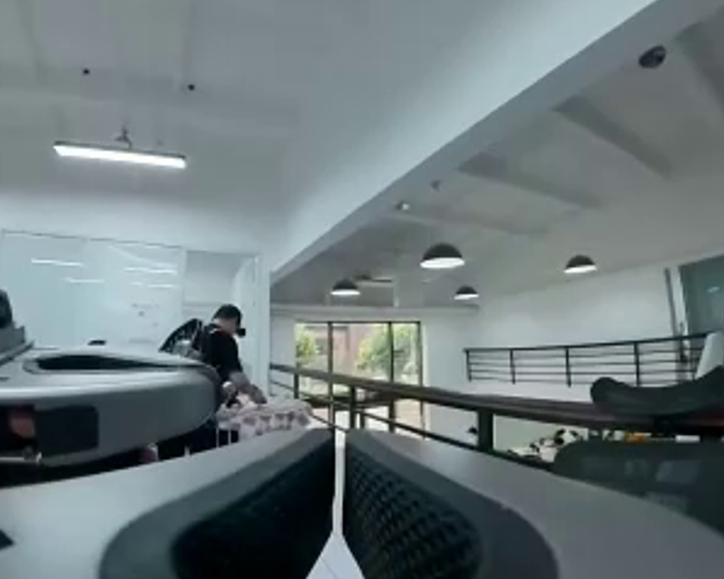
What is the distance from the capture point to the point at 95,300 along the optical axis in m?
3.730

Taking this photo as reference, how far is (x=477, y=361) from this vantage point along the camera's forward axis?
8455 mm

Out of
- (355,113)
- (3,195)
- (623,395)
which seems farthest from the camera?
(3,195)

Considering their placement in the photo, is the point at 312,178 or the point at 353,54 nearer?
the point at 353,54

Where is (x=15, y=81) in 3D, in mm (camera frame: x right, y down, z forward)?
(-3614, -2105, 2564)

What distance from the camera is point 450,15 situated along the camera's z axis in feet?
5.285

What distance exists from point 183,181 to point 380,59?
9.948ft

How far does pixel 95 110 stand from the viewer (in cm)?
323.7

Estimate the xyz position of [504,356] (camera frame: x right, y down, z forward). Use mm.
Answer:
(3129, 1497, 7879)

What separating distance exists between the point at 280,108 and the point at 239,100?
446mm

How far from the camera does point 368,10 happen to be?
241.8 centimetres

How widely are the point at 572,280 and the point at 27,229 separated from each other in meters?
8.625

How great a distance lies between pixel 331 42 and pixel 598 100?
3.054m

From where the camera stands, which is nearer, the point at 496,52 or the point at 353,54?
the point at 496,52

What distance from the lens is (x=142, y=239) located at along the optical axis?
12.993ft

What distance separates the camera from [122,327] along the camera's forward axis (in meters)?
3.850

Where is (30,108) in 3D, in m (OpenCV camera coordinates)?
(-3.756, -1.987, 2.964)

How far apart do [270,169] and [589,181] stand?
192.51 inches

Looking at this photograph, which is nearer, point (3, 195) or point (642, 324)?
point (3, 195)

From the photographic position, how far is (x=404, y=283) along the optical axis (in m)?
7.680

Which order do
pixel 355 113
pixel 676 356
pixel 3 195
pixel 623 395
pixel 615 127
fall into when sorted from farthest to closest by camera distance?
1. pixel 676 356
2. pixel 615 127
3. pixel 3 195
4. pixel 355 113
5. pixel 623 395

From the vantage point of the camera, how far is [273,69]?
305.6 cm

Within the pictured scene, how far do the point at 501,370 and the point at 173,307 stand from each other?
6.752 metres
